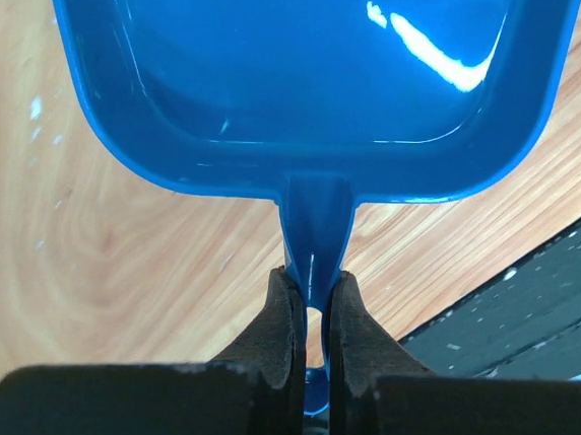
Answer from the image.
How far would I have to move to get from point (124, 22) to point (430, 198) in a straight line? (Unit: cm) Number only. 9.7
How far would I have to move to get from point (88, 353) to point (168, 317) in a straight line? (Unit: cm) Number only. 7.7
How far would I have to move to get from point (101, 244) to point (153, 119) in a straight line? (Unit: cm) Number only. 10.8
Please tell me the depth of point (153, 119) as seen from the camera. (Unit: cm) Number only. 13.2
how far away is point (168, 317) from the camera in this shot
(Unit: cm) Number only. 25.9
